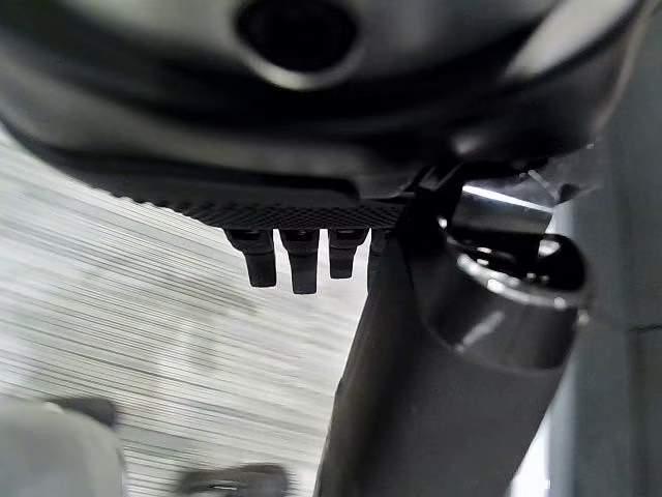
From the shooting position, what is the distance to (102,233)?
521 millimetres

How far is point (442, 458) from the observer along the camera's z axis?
0.236 ft

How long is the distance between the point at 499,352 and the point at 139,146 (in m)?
0.079

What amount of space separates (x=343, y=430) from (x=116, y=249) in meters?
0.586

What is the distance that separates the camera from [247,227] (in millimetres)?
97

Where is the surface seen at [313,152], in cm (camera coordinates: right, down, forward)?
(-0.6, -2.1, 6.0)

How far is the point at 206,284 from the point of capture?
56.1 centimetres

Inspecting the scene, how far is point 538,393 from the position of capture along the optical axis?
2.46 inches

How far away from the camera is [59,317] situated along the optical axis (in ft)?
1.597

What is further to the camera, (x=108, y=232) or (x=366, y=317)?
(x=108, y=232)

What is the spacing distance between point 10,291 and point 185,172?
0.634 meters

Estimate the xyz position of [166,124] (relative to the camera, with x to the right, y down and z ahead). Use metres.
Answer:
(-0.032, -0.024, 0.055)

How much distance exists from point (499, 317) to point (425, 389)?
0.023 m

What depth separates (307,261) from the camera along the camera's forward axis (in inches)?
6.55

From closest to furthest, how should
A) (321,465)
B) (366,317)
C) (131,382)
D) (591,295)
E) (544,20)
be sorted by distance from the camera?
1. (544,20)
2. (591,295)
3. (366,317)
4. (321,465)
5. (131,382)

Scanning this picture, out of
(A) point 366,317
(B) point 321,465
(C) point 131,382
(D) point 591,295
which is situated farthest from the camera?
(C) point 131,382

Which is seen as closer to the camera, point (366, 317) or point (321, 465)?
point (366, 317)

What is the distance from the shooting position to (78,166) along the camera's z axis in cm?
6.2

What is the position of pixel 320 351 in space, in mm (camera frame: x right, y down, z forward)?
(-50, 176, 606)

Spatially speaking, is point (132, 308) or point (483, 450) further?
point (132, 308)

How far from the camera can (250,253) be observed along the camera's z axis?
0.139 m

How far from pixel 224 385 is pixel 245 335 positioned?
0.294ft

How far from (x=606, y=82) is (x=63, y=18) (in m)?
0.078
